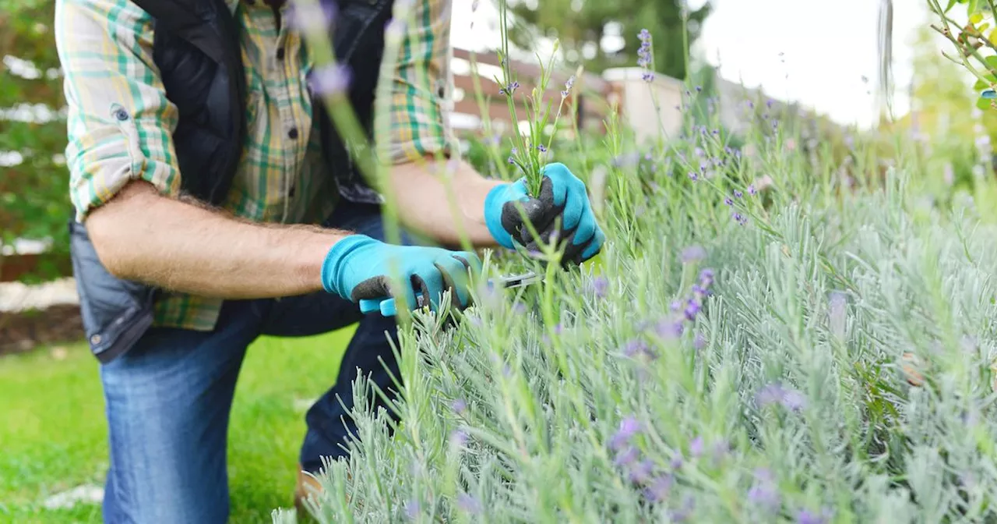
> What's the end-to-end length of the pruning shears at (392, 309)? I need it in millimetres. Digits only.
194
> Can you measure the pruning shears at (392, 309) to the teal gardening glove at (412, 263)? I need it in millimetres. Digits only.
58
